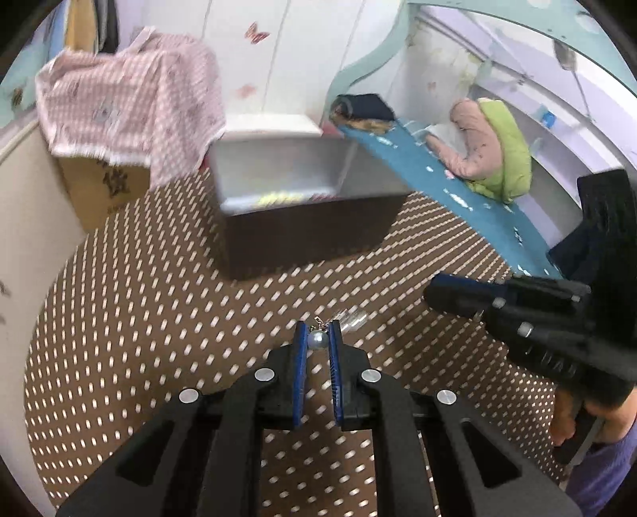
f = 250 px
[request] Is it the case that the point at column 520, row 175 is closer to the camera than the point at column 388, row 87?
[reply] Yep
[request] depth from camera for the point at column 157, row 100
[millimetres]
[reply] 403
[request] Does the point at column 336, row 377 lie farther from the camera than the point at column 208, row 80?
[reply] Nope
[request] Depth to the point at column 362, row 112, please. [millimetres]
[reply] 1142
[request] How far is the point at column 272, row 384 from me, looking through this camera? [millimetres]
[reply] 76
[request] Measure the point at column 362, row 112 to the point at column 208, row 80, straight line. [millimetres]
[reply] 815
